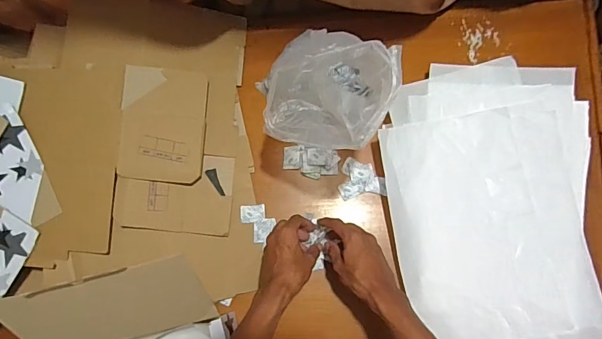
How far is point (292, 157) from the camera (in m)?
0.69
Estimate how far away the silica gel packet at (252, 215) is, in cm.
68.3
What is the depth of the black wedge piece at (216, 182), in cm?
68.2
